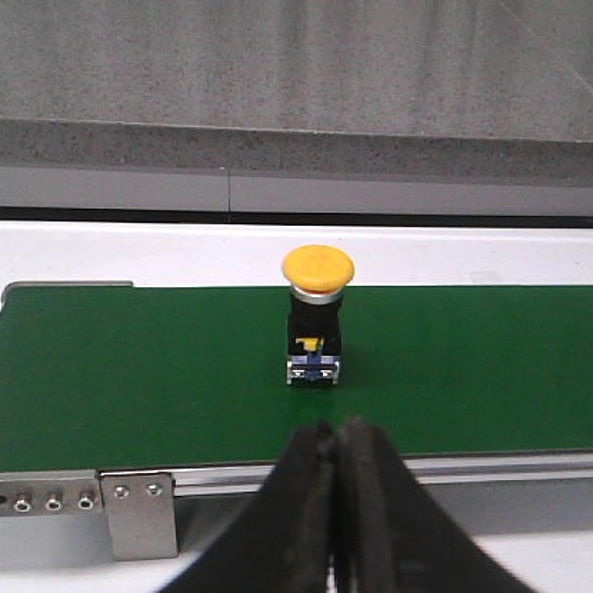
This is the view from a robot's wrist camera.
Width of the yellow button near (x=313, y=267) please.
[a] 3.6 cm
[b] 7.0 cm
[a]
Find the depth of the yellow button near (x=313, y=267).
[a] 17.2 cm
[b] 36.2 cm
[b]
